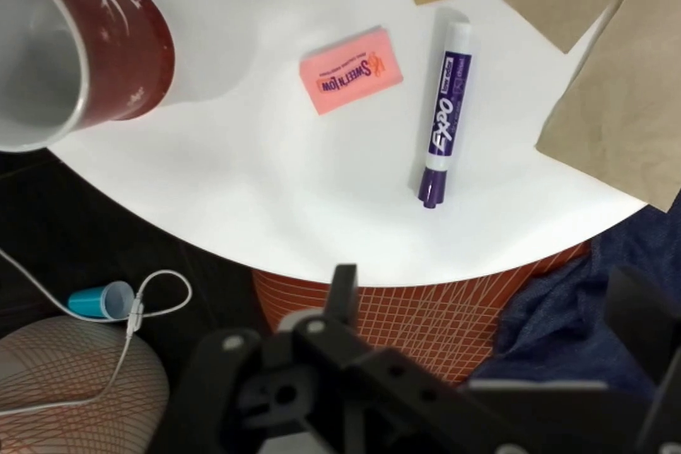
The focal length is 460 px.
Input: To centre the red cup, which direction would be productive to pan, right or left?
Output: Left.
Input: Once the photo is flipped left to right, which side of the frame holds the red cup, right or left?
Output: Right.
